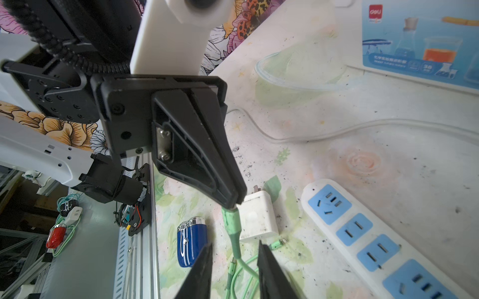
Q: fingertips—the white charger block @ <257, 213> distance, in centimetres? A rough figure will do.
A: 15 centimetres in a straight line.
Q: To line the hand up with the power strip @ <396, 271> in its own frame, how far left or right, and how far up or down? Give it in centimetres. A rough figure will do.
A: It's 14 centimetres right and 6 centimetres down in the gripper's frame.
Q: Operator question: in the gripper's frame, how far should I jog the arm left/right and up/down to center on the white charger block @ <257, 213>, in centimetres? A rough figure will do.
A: Move 3 centimetres right and 9 centimetres down.
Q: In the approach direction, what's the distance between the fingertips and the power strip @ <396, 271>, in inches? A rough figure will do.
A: Around 1 inch forward.
